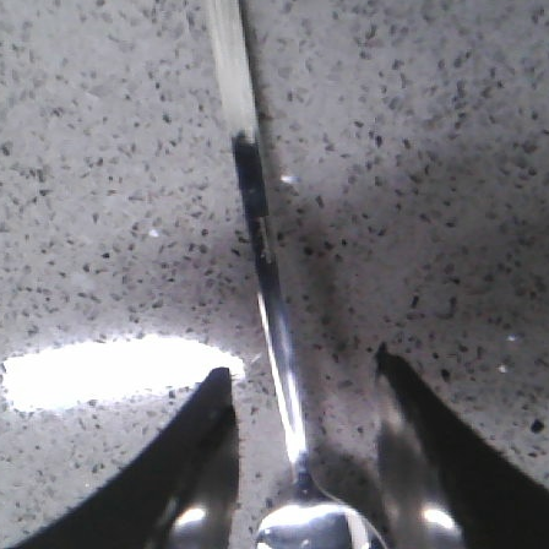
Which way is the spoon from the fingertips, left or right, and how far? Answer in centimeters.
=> Approximately 0.2 centimetres to the right.
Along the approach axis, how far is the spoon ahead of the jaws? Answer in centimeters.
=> Approximately 2.8 centimetres.
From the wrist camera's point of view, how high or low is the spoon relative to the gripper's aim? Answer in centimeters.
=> A correction of 5.7 centimetres down.
